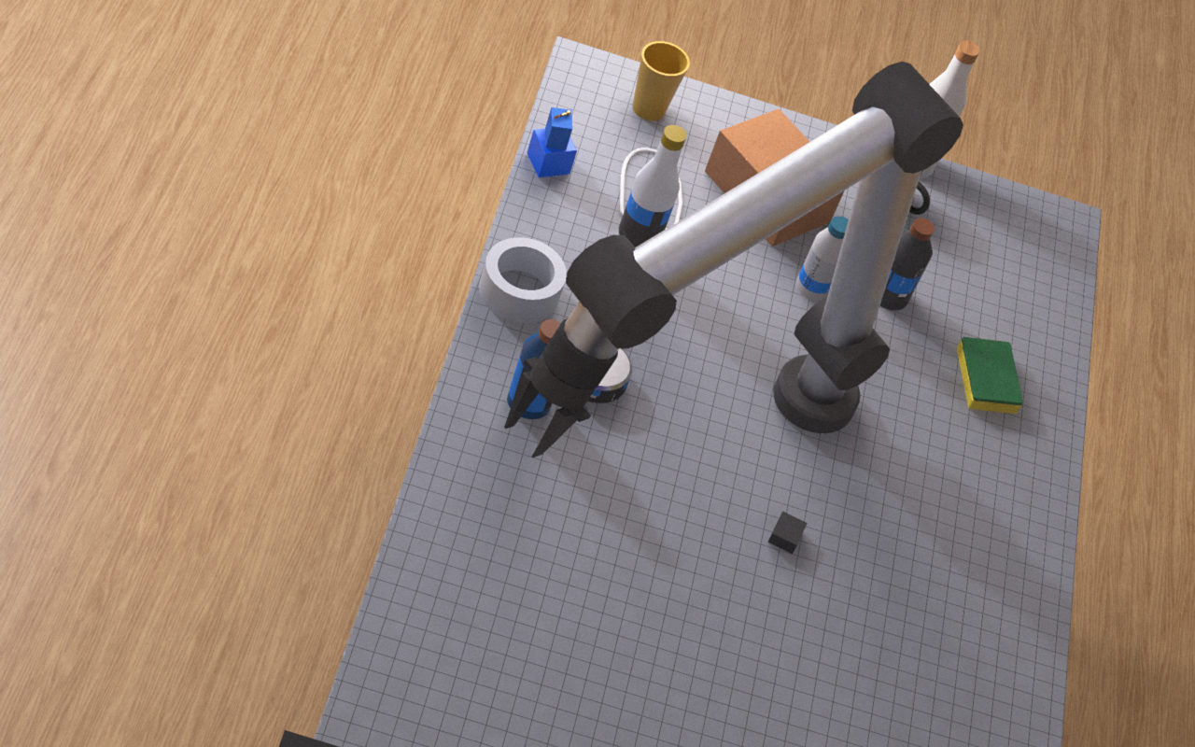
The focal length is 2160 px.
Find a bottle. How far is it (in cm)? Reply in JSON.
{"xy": [653, 190], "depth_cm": 281.3}
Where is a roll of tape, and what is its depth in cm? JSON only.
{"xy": [516, 298], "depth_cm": 278.1}
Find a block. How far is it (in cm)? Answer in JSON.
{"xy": [787, 532], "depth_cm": 267.2}
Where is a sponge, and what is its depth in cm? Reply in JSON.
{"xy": [990, 375], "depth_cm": 291.1}
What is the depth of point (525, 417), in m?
2.72
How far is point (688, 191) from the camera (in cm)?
304.0
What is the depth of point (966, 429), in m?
2.88
